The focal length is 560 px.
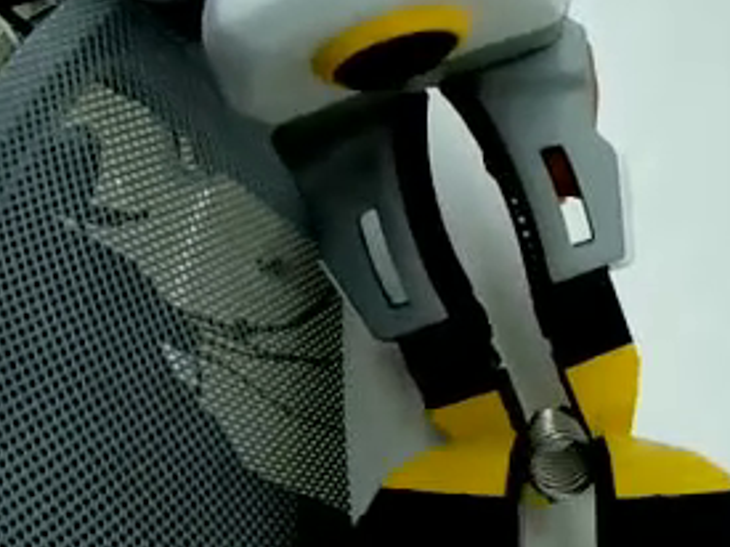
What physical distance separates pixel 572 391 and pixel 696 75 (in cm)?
22.3

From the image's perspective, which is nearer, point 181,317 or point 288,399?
point 181,317

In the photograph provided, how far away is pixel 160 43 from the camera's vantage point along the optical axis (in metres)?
0.226

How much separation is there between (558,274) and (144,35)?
7.81 inches

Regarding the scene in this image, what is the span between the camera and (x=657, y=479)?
81 millimetres

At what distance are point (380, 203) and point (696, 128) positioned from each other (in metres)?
0.195

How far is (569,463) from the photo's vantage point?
115mm

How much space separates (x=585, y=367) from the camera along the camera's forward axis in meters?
0.137

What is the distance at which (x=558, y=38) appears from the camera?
121mm

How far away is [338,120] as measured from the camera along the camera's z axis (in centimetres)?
13.8

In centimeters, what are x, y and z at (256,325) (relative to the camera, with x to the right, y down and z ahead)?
(-4.9, 2.3, 24.5)

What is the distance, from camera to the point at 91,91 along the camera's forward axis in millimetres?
203

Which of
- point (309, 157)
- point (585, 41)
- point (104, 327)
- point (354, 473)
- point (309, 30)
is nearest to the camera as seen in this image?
point (309, 30)

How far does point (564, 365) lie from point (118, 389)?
15.4 centimetres

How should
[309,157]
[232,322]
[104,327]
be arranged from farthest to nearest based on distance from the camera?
[232,322], [104,327], [309,157]

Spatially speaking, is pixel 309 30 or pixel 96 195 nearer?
pixel 309 30

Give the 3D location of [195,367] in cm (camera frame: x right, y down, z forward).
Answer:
(-7.0, 3.9, 21.9)

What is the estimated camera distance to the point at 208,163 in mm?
248

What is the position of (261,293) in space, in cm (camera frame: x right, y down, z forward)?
(-4.7, 1.0, 25.2)

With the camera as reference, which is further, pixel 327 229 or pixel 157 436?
pixel 157 436

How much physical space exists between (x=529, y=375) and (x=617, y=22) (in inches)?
9.27

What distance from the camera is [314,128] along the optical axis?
0.140 m
